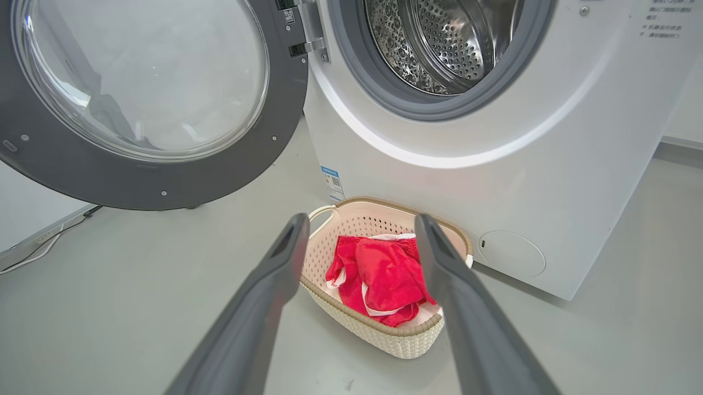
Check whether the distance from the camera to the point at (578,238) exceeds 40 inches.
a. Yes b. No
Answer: b. No
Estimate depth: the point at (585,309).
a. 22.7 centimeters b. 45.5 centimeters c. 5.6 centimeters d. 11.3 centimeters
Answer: b. 45.5 centimeters
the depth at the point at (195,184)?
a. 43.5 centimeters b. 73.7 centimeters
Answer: a. 43.5 centimeters
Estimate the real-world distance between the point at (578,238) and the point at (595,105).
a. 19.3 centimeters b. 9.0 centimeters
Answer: a. 19.3 centimeters
